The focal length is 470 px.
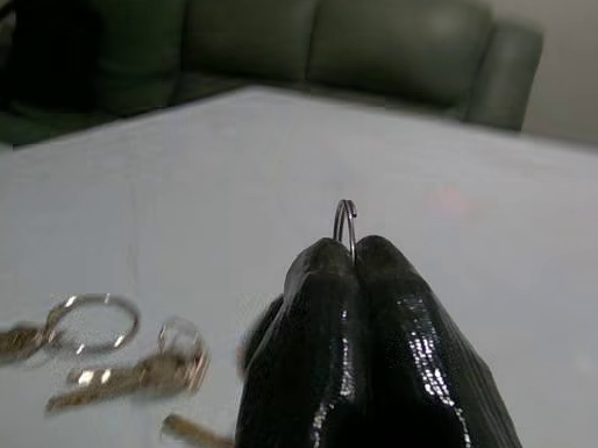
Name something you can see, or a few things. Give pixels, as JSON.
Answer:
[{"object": "thin key ring", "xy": [344, 218]}]

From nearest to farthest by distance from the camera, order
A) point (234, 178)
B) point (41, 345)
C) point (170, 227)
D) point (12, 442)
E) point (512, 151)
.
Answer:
point (12, 442) → point (41, 345) → point (170, 227) → point (234, 178) → point (512, 151)

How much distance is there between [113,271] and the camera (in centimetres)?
27.3

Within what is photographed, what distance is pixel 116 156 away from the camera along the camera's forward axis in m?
0.448

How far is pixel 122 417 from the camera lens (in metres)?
0.186

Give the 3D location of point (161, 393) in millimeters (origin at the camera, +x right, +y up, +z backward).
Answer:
(-58, -72, -197)

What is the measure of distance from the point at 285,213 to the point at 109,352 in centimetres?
18.9

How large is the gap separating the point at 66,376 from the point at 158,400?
41 millimetres

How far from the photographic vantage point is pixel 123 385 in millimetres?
198

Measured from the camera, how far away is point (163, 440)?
0.178 meters

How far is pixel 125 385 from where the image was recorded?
0.198 m

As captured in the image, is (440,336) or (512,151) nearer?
(440,336)

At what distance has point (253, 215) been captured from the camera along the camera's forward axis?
365mm

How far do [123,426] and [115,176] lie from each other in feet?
0.882

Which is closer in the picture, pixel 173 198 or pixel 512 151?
pixel 173 198

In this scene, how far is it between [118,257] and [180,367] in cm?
10.7

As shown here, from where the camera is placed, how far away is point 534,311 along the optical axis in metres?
0.288

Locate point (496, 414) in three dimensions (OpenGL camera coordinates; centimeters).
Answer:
(2.6, -2.5, -6.0)
